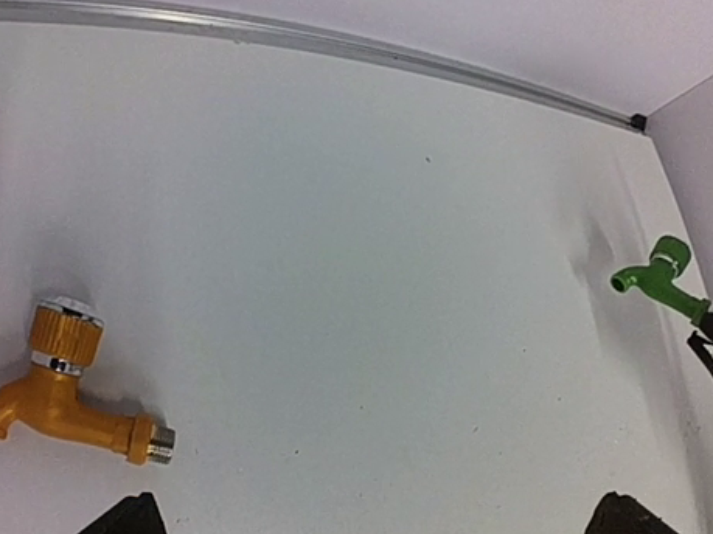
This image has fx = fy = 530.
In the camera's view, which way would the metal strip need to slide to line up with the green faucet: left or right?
Right.
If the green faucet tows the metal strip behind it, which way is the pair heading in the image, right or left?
Right.
